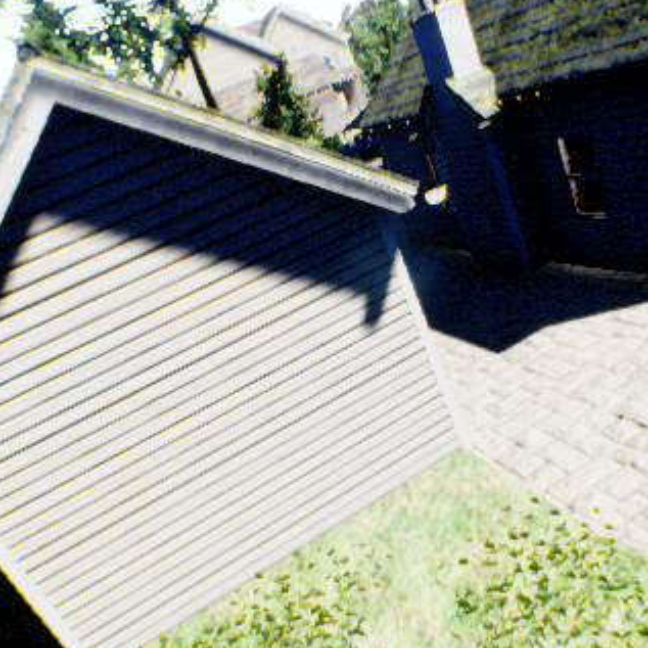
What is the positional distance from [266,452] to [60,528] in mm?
2243

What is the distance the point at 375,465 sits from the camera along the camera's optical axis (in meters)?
8.02

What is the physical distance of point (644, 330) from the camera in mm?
9236

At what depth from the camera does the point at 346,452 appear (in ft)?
25.8

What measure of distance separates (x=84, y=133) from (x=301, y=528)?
483cm

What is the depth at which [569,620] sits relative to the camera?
528 cm

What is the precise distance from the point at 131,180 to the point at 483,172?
8.32 metres

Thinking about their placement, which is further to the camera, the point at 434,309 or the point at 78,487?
the point at 434,309

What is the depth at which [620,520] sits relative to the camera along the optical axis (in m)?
6.08

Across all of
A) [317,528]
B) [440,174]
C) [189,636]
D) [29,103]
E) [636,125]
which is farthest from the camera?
[440,174]

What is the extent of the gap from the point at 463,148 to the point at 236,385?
830 cm

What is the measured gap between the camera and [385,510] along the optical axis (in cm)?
788

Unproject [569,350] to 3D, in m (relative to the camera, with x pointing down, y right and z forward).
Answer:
(0.42, 3.75, 9.61)

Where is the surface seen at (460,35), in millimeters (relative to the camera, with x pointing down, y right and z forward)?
(-5294, 2603, 12412)

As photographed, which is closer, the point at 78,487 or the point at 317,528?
the point at 78,487

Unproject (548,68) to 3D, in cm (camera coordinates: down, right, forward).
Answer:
(-421, 379, 1094)

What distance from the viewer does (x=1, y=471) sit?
6.64 metres

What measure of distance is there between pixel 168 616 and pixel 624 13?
10.3 metres

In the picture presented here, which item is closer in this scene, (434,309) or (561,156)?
(561,156)

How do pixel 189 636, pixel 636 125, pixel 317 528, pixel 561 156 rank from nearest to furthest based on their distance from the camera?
1. pixel 189 636
2. pixel 317 528
3. pixel 636 125
4. pixel 561 156

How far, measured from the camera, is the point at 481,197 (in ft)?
44.3

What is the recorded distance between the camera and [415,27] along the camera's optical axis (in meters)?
13.0

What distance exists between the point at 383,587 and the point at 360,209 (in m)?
4.11
